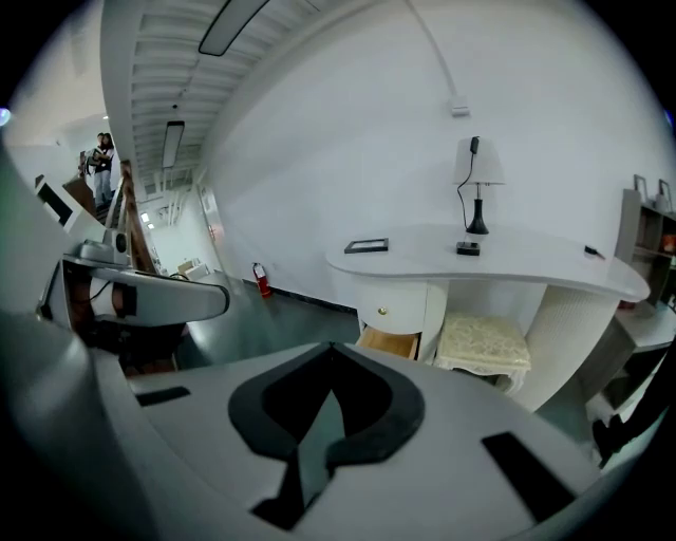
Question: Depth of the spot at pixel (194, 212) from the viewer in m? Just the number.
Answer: 3.20

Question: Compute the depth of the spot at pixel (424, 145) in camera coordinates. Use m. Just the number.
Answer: 0.63

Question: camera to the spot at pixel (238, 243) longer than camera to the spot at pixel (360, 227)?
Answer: yes

